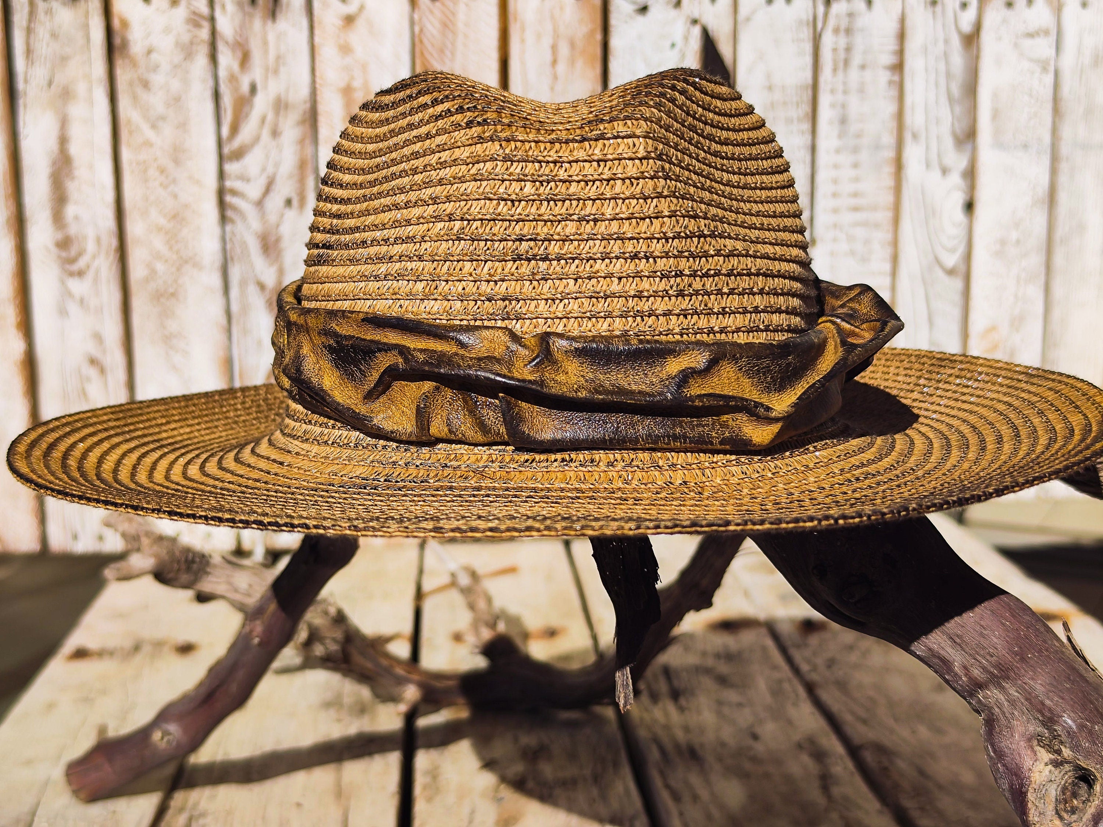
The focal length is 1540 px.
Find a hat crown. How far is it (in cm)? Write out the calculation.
Location: (566, 211)
Edges: (319, 197), (800, 224)
Size in pixels = √((800 − 319)² + (224 − 197)²) = 482 px
Real size ≈ 17.0 cm
Distance = focal length × real size / size in pixels = 1540 × 17.0 / 482 = 54.3 cm
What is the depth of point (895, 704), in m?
0.79
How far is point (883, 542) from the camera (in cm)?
54.5
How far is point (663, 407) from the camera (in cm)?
51.2
